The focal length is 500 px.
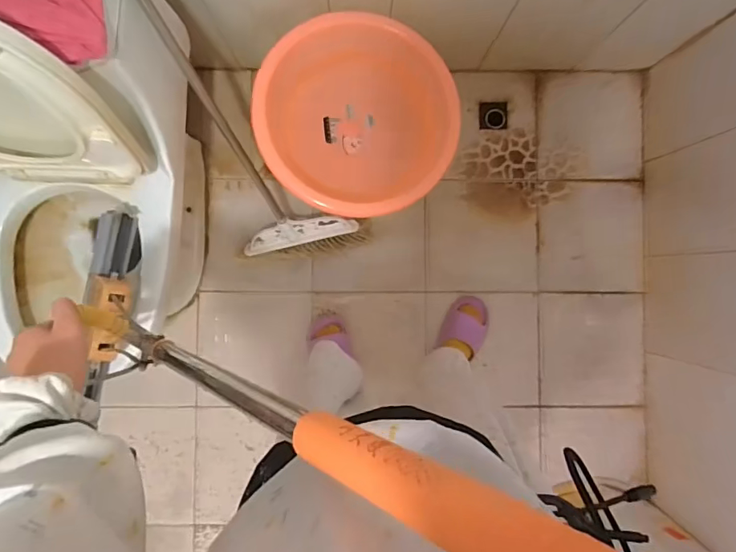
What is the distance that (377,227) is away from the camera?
122.1cm

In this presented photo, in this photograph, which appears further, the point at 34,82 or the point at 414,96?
the point at 414,96

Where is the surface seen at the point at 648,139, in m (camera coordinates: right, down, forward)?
(0.710, -0.348, 1.254)

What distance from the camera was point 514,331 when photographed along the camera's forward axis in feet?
4.09

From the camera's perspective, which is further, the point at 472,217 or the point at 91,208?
the point at 472,217

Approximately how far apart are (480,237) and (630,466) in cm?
65.8

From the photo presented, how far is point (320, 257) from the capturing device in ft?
3.99

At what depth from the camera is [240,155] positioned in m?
0.99

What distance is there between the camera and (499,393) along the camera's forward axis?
1.23 metres

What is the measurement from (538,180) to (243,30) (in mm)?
779

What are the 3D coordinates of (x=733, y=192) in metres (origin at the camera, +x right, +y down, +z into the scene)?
(0.762, -0.176, 1.040)

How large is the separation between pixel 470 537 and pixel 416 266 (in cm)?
103.7

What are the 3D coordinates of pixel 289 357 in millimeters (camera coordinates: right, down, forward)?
(-199, 204, 1256)

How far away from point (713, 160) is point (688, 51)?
25.2 cm

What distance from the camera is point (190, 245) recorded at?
47.32 inches

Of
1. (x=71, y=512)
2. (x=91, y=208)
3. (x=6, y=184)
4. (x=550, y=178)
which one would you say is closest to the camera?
(x=71, y=512)

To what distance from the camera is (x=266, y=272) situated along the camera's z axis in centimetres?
123.4

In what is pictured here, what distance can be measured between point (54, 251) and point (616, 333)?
1.30 m

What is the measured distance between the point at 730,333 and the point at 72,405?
116.1 cm

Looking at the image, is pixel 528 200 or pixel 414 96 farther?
pixel 528 200

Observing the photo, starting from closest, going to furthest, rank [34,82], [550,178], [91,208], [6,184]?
[34,82] → [6,184] → [91,208] → [550,178]

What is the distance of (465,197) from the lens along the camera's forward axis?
1260 millimetres

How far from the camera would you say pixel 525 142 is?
124.9 centimetres
